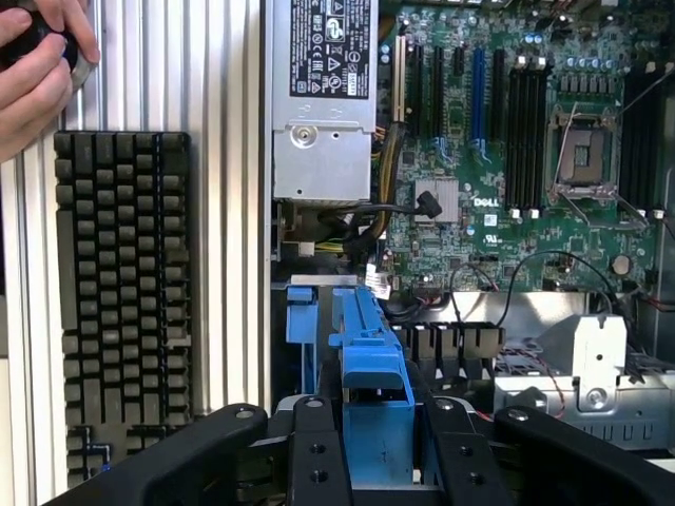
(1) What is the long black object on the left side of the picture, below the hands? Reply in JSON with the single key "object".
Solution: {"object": "keyboard"}
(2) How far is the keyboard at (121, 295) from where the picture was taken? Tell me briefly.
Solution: 15.6 inches from the camera.
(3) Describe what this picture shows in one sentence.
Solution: A gripper with blue fingers reaches over an opened computer with its green circuit board exposed, with a black keyboard to the left and a person's hands at the upper left.
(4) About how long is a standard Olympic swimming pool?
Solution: 50 metres
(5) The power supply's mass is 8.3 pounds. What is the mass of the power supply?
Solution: The power supply's mass is 8.3 pounds.
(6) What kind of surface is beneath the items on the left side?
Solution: A ridged, pale metallic surface
